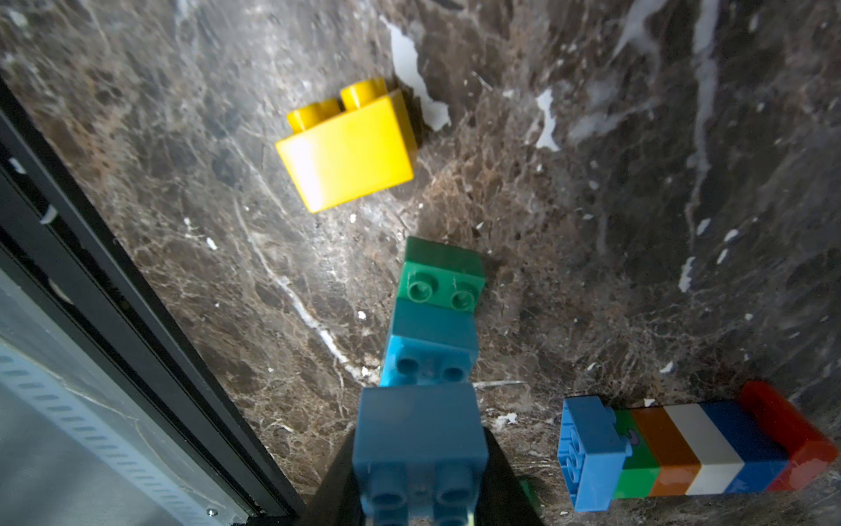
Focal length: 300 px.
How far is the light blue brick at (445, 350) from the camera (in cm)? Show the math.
True size ≈ 3.2 cm
Edge pixels: (387, 341), (477, 355)
Size in the image = sqrt((477 - 387)^2 + (355 - 341)^2) = 91 px
Depth = focal length * true size / size in the image = 300 * 3.2 / 91 = 10.5 cm
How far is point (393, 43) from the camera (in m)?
0.089
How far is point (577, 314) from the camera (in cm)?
14.1
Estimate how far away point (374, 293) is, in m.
0.139
